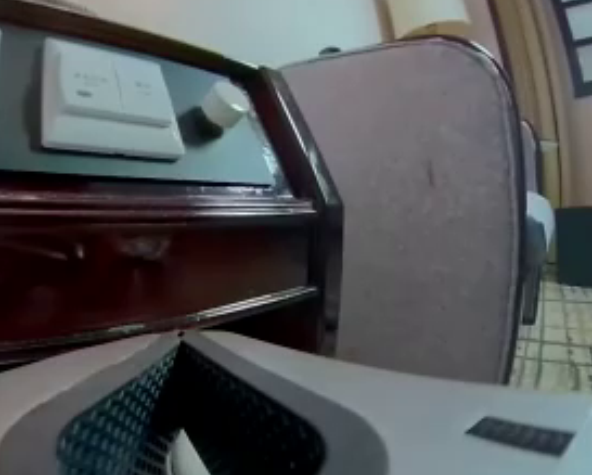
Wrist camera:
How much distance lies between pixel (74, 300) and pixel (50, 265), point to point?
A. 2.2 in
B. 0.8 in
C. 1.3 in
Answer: B
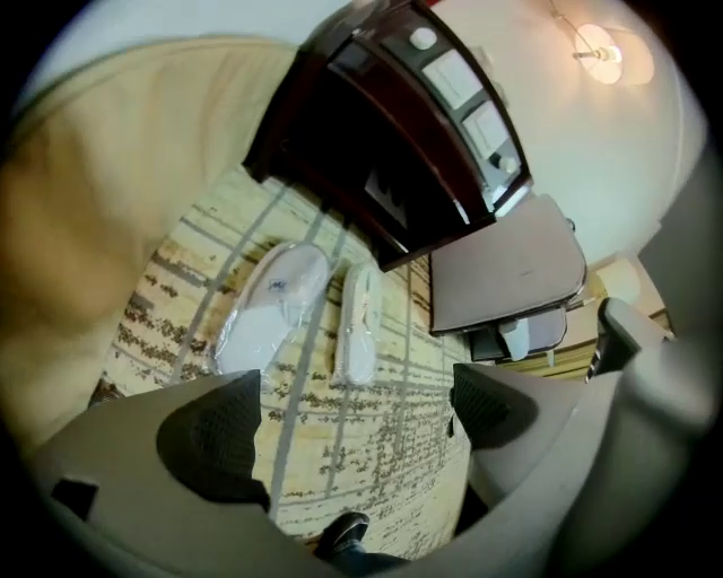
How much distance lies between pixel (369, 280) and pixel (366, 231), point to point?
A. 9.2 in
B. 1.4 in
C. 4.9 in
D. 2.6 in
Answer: A
